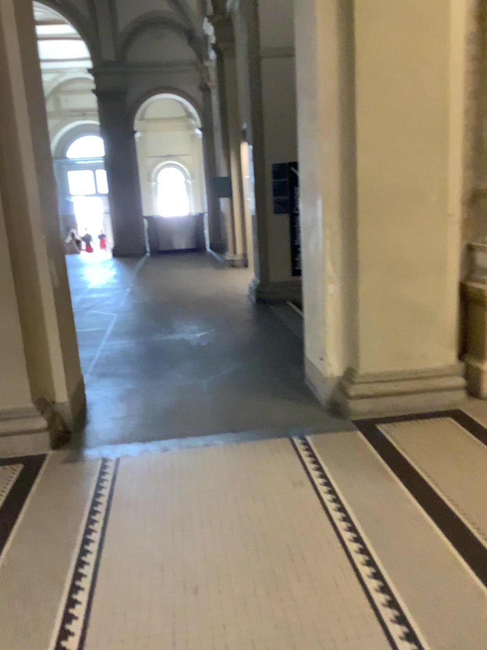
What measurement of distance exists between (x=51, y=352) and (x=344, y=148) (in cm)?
227

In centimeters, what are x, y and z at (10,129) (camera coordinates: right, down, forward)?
(-130, -109, 319)

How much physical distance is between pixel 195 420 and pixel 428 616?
2.19 metres

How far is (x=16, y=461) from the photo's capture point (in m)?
3.45

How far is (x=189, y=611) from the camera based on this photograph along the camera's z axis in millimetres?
2123

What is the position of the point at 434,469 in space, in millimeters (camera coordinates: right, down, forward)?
(998, 755, 3024)

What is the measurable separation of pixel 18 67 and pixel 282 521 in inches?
112

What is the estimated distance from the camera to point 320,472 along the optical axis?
3.07 m

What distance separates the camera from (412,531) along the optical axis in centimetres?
250

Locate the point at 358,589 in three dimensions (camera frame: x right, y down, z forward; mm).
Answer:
(431, 990, 2173)

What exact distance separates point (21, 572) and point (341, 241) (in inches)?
102

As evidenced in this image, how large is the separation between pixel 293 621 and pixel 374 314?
2.07 metres

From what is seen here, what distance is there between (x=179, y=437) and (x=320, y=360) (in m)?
1.13

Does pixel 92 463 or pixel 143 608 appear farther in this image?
pixel 92 463

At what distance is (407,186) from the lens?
11.5 feet

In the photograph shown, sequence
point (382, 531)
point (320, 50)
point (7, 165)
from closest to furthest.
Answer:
point (382, 531), point (7, 165), point (320, 50)

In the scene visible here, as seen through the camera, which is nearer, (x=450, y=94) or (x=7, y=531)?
(x=7, y=531)

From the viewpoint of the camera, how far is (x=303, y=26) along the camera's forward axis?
3.71 metres

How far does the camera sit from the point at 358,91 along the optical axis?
3.39m

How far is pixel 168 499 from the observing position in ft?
9.51

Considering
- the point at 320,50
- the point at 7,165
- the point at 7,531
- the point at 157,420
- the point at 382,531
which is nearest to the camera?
the point at 382,531

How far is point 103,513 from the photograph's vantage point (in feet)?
9.25

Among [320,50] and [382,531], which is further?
[320,50]
